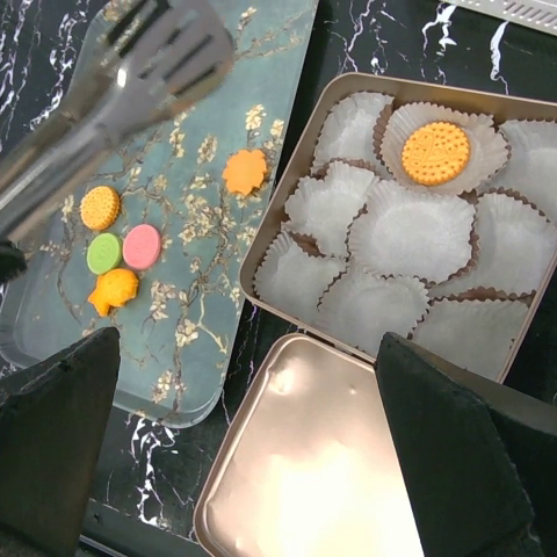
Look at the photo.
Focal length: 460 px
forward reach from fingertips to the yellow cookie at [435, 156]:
20.2 cm
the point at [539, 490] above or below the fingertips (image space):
below
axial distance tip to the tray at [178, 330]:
15.2 cm
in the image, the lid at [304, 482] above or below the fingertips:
below
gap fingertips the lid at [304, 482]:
23.1 cm
